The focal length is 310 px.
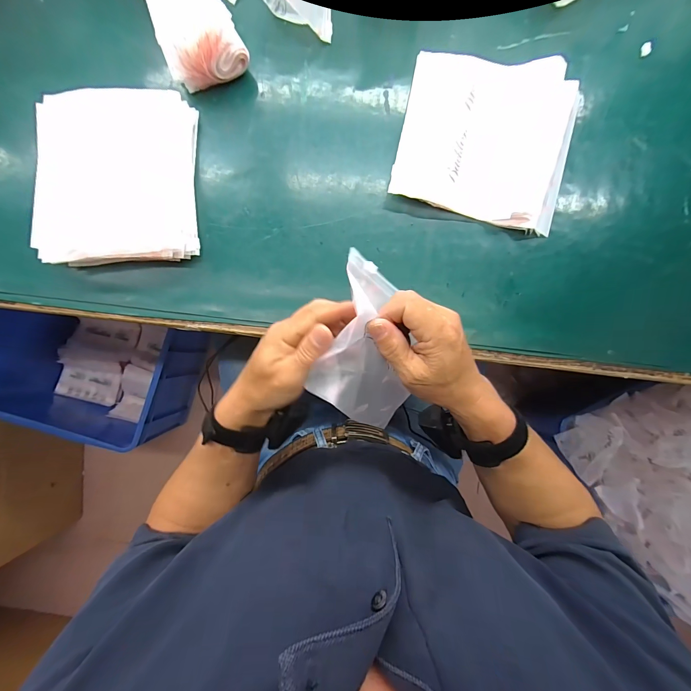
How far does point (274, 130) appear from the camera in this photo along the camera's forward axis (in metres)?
0.390

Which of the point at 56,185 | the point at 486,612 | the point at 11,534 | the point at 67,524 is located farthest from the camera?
the point at 67,524

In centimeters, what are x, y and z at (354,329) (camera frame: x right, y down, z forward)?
(0.7, -1.3, 25.2)

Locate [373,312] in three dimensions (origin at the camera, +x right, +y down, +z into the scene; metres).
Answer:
(0.024, -0.029, 0.266)

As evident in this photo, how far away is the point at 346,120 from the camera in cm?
38.8

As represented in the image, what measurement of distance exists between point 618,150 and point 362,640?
561 mm

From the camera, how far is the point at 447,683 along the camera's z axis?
0.154 m

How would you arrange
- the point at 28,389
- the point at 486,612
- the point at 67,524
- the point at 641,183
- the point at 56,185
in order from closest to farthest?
the point at 486,612
the point at 56,185
the point at 641,183
the point at 28,389
the point at 67,524

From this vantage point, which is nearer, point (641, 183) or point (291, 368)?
point (291, 368)

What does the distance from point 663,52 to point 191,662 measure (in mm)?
780

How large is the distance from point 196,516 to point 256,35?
571mm

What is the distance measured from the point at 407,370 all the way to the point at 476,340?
0.531 feet

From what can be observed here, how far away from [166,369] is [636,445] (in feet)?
4.302

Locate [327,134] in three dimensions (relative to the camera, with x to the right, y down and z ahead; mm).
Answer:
(-22, -265, 389)

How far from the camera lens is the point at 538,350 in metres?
0.387

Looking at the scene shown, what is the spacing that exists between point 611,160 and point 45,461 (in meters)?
1.444

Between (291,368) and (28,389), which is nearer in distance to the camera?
(291,368)

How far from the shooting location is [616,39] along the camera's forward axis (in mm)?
398

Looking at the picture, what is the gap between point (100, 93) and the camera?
1.210ft

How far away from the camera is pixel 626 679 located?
0.180 metres

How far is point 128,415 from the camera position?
3.319ft

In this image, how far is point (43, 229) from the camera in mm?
338

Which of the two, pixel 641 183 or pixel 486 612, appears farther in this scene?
pixel 641 183
